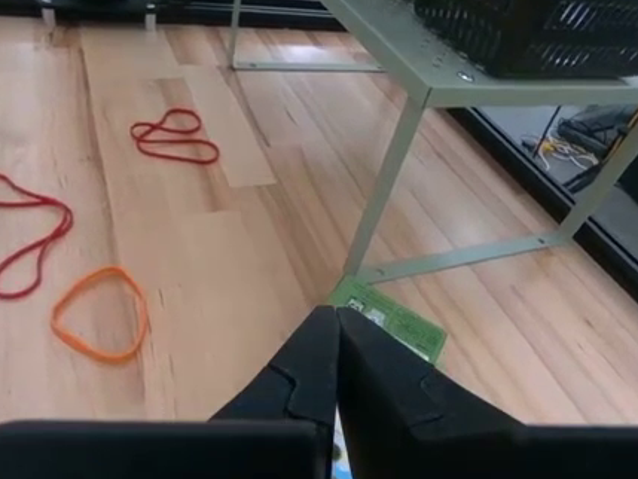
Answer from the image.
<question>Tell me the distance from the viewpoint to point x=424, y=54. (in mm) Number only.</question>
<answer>273</answer>
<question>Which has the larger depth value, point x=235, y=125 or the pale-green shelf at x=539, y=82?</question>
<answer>point x=235, y=125</answer>
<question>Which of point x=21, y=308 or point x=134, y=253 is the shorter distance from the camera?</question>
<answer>point x=21, y=308</answer>
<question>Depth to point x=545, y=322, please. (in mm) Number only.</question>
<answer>365</answer>
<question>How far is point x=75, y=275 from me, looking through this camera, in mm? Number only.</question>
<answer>293</answer>
